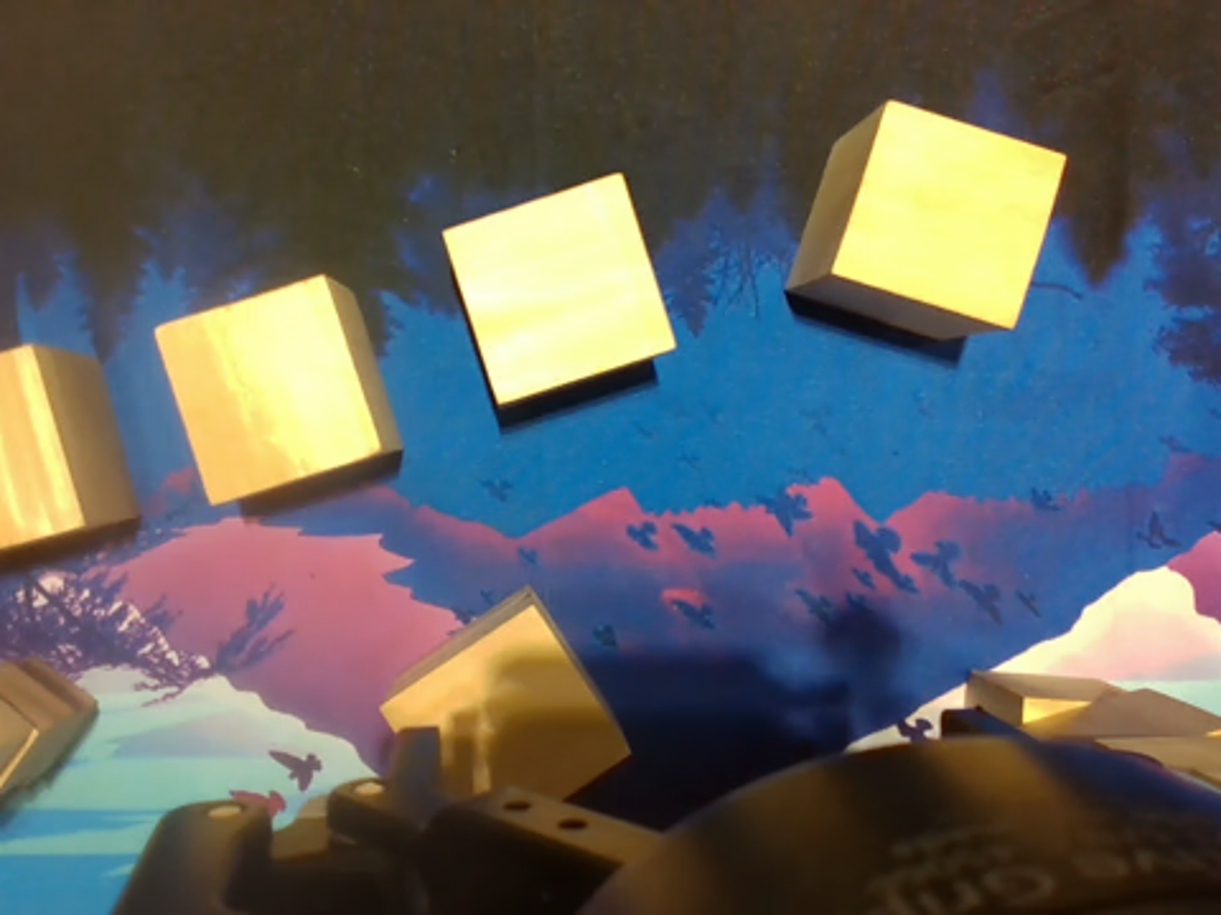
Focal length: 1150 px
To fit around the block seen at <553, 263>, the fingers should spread 6.1 centimetres.
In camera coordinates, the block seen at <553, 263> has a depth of 36.7 centimetres.
